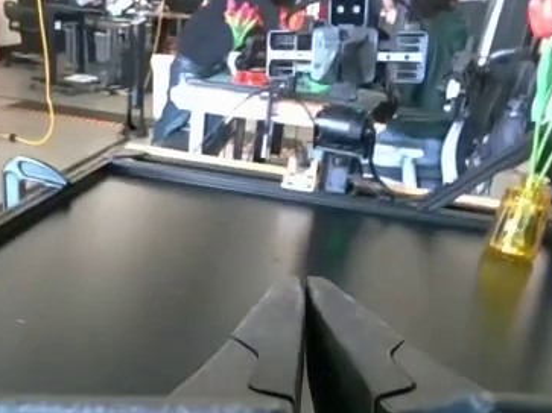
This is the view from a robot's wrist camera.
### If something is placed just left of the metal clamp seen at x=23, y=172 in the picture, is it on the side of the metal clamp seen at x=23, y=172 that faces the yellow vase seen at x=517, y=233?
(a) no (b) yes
a

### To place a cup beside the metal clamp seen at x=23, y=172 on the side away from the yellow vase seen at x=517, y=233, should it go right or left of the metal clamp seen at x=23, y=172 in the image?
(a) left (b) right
a

